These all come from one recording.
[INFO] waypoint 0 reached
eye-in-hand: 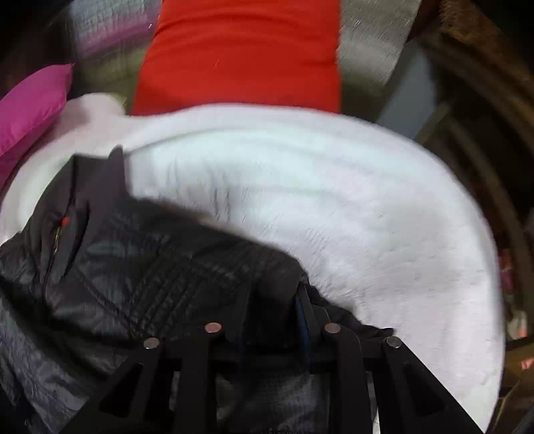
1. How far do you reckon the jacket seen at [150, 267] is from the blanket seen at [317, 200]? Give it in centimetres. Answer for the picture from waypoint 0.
14.7 centimeters
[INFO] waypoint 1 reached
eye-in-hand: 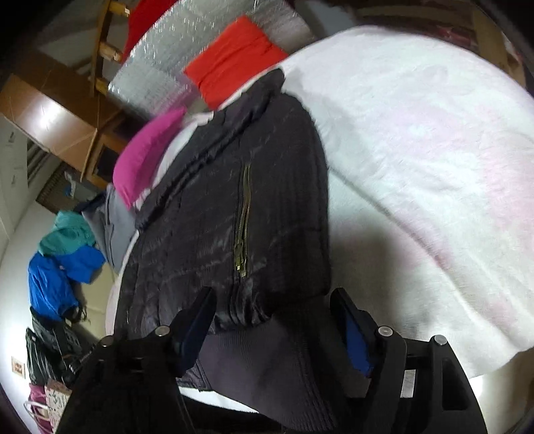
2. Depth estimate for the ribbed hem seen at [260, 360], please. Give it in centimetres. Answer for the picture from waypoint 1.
10.6 centimeters
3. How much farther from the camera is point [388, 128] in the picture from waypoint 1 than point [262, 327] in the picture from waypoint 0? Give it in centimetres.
3.7 centimeters
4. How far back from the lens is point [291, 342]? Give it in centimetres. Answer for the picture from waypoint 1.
9.4 centimeters
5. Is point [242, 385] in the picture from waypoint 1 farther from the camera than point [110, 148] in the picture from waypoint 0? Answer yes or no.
no
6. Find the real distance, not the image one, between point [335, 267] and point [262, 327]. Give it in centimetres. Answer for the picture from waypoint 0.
7.8 centimeters
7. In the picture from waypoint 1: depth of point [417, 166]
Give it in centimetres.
11.1 centimeters
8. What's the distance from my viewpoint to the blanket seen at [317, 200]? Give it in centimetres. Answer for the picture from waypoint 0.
18.2 centimeters
